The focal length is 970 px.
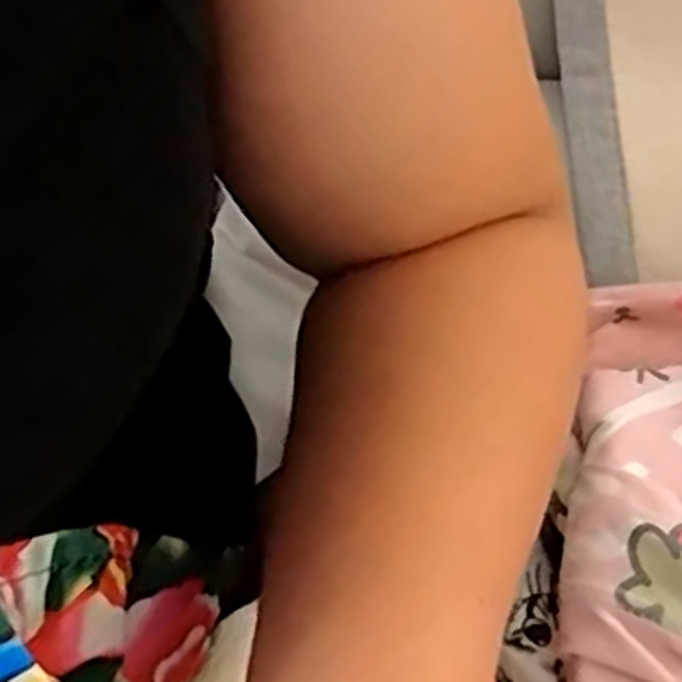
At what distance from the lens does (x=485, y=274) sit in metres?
0.26

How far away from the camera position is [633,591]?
306 mm

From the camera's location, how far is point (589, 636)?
304 mm

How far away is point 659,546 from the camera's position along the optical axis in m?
0.31

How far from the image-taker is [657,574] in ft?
1.01

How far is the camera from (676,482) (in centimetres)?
33.6

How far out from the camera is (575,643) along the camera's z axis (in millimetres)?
306

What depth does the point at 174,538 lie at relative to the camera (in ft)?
0.87

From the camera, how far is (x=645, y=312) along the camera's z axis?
1.261ft
